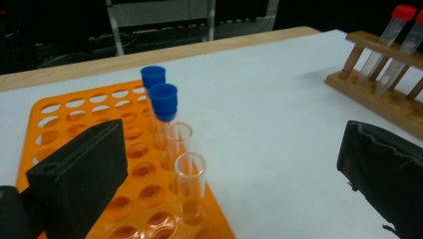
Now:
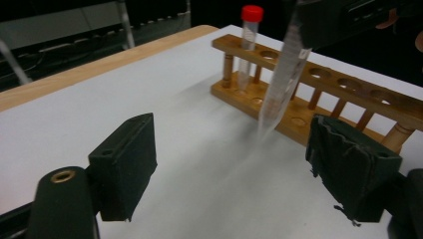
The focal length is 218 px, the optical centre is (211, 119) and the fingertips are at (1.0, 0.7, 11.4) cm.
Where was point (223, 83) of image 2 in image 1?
[341, 74]
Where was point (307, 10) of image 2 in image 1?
out of view
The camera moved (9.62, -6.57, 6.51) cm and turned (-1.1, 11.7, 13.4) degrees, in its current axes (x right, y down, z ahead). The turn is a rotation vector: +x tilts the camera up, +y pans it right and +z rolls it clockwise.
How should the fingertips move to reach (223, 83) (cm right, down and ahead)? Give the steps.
In image 1: (341, 74)
Lens distortion: small
Without the rotation = (341, 74) rotated by (1.1, -11.7, -13.4) degrees = (275, 52)
Parallax in x = 275 - 223 = 52 px
Pixels from centre = 275 - 211 = 64 px
Depth = (focal length * move right - pixels from centre * move ahead) / parallax = (218 * 9.62 - 64 * 6.51) / 52 = (2097.16 - 416.64) / 52 = 1680.52 / 52 = 32.3 cm
Right of the camera ≈ 1.8 cm
Down from the camera ≈ -5.5 cm
Offset = (right, down, depth) - fingertips = (1.8, -5.5, 32.3) - (1.0, 0.7, 11.4) = (0.8, -6.2, 20.9) cm
Is that point where the fingertips would close? no
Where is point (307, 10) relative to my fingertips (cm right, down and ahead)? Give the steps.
In image 1: out of view, so can't triangulate
Depth ≈ 9.9 cm
Right of the camera = (x - centre x) * depth / focal length = (307 - 211) * 9.9 / 218 = 4.4 cm
Down from the camera = (y - centre y) * depth / focal length = (10 - 119) * 9.9 / 218 = -5.0 cm
Offset = (right, down, depth) - fingertips = (4.4, -5.0, 9.9) - (1.0, 0.7, 11.4) = (3.4, -5.7, -1.5) cm
Is that point where the fingertips would close? no
